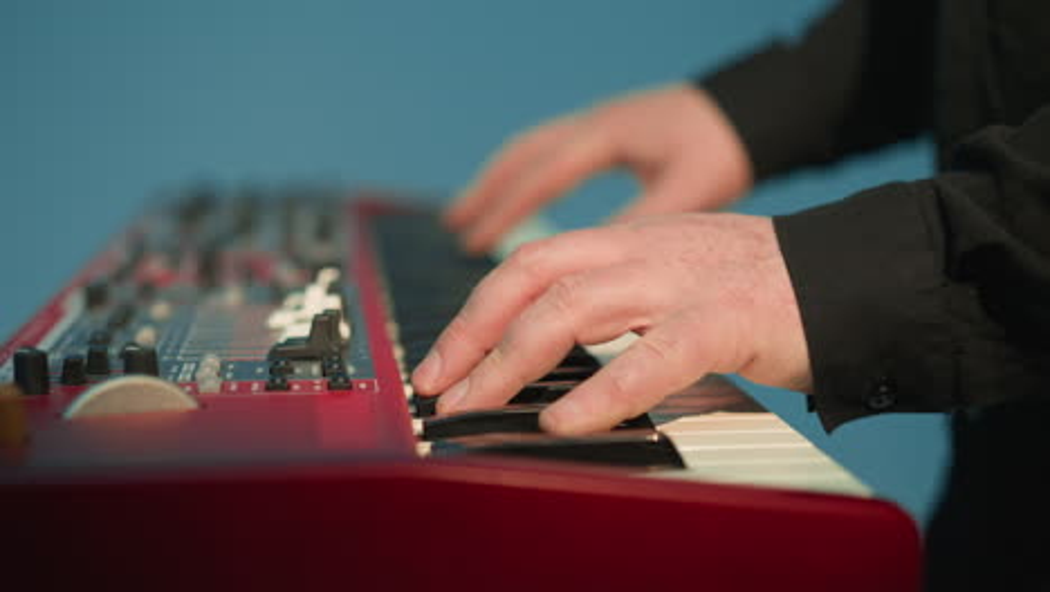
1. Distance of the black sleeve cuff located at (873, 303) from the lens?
approximately 25.7 inches
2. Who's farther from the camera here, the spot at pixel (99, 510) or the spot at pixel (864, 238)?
the spot at pixel (864, 238)
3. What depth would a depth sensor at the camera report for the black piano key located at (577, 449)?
approximately 23.4 inches
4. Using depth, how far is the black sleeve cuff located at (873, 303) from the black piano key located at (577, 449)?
approximately 5.6 inches
